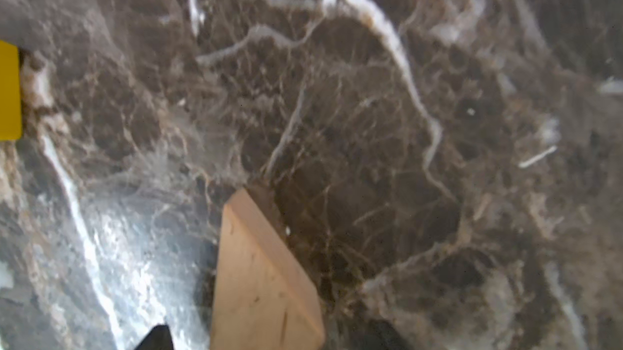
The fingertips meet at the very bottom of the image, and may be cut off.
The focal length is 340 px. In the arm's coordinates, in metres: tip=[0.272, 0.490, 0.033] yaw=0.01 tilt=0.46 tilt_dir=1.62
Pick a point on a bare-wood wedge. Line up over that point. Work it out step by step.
Bare-wood wedge: pixel (260, 292)
Spot straight below the gripper: (272, 340)
Gap right in the picture ≈ -0.003 m
Gap up in the picture ≈ 0.018 m
Picture right, in the arm's axes = (cos(yaw), sin(yaw)) = (cos(0.01), sin(0.01)) = (1.000, 0.010)
Picture up, in the arm's axes = (-sin(yaw), cos(yaw)) = (-0.010, 1.000)
Move = gap right · picture right + gap up · picture up = -0.003 · (1.000, 0.010) + 0.018 · (-0.010, 1.000) = (-0.003, 0.018) m
Goal = tip + move = (0.272, 0.490) + (-0.003, 0.018) = (0.269, 0.508) m
Distance to move = √((-0.003)² + 0.018²) = 0.018 m
Lined up before moving (within 0.02 m)? 0.018 < 0.02, so yes
